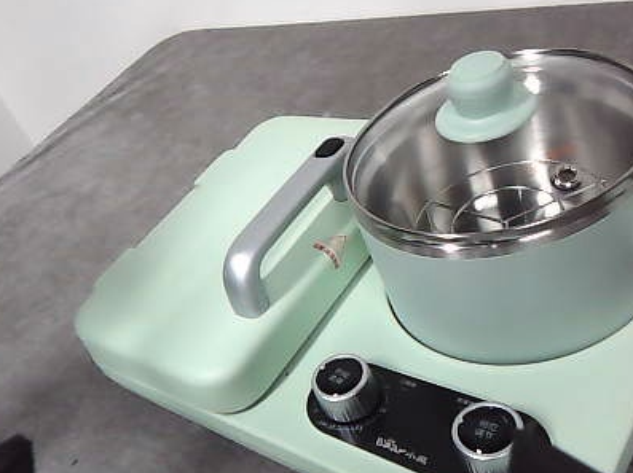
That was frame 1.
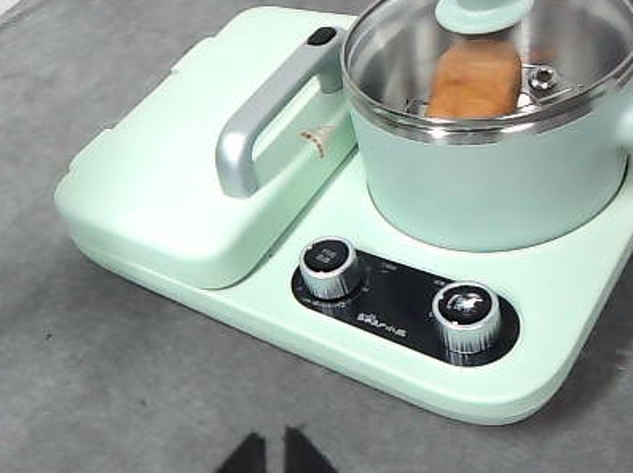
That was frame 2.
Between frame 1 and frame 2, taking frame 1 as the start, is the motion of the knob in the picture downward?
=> No
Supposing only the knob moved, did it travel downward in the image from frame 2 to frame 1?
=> Yes
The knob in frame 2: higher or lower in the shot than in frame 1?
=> Higher
